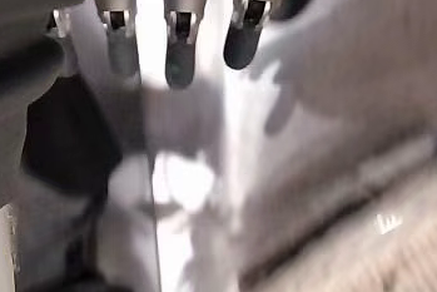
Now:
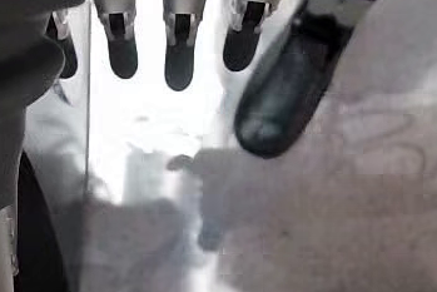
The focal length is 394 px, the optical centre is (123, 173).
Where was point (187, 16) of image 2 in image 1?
on the gripper
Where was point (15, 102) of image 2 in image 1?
on the gripper
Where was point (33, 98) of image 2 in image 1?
on the gripper
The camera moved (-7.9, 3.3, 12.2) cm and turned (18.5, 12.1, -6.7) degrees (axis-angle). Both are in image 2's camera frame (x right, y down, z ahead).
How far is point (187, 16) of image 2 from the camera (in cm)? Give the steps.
Match in image 1: it moves with the camera, so can't triangulate
Estimated depth ≈ 16.3 cm
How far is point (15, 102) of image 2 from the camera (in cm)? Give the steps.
Match in image 1: it moves with the camera, so can't triangulate
Estimated depth ≈ 6.5 cm
